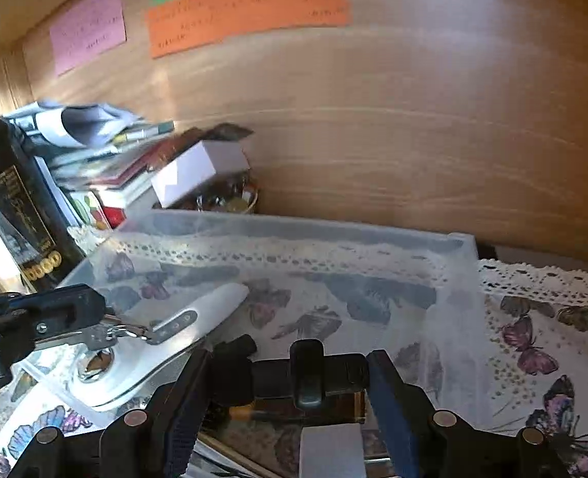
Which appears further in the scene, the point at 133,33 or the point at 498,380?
the point at 133,33

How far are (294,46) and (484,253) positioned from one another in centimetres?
24.9

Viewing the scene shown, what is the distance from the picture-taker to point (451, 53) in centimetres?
20.8

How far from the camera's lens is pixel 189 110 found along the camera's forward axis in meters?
0.310

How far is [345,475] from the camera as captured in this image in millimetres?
104

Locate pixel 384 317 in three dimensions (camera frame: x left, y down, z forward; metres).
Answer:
(-0.065, 0.055, 0.217)

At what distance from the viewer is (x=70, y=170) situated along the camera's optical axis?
0.246 meters

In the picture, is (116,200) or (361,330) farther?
(116,200)

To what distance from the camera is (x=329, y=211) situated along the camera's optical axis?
13.16 inches

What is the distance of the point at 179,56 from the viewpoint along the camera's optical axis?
0.274m

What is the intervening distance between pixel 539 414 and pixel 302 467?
154 millimetres

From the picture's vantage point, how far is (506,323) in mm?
193

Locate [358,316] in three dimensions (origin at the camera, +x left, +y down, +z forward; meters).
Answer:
(-0.047, 0.055, 0.220)

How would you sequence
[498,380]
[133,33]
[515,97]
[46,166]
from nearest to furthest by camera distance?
[498,380], [515,97], [46,166], [133,33]

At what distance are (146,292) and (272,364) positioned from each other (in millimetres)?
200

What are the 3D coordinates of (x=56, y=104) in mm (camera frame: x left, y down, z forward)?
(215, -134, 213)

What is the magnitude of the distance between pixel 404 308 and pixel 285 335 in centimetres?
9.0

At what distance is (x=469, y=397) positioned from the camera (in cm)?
15.5

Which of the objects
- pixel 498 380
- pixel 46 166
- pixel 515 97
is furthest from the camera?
pixel 46 166

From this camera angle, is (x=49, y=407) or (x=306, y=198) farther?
(x=306, y=198)

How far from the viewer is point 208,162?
0.260 meters

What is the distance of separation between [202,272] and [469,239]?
8.59 inches

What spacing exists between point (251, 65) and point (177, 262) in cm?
19.7
